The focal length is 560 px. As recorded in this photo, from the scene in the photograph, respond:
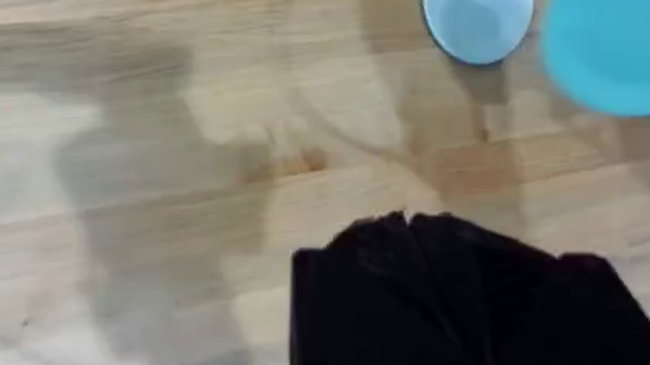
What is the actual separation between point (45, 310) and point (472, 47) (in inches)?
16.32

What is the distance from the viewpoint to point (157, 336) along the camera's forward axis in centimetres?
43.4

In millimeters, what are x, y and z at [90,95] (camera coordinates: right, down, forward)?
(-171, -64, 398)

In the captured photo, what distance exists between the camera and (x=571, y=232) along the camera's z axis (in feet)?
1.93

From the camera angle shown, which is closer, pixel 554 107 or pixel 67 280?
pixel 67 280

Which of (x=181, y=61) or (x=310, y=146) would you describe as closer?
(x=181, y=61)

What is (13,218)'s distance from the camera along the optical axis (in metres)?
0.39

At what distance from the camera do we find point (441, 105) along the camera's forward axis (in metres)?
0.52

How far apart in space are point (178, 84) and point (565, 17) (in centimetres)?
27.0

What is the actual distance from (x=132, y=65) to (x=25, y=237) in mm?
147

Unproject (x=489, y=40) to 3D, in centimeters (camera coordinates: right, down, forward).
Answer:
(14.7, -12.7, 52.0)

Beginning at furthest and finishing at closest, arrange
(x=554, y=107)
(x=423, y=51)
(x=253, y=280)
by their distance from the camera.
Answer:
(x=554, y=107)
(x=423, y=51)
(x=253, y=280)

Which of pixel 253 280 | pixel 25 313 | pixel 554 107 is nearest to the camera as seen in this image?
pixel 25 313

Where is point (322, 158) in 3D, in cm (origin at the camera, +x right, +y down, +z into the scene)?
(-0.2, -2.0, 47.5)

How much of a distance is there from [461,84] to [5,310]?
0.42 m

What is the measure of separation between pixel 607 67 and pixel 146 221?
336mm

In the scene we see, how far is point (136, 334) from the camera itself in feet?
1.40

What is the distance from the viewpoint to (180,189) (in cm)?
43.0

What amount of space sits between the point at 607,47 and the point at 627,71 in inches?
0.79

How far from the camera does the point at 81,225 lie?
1.326 feet

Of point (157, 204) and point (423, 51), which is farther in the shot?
point (423, 51)

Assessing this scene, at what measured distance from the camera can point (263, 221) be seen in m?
0.46

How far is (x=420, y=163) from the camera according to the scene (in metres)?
0.51
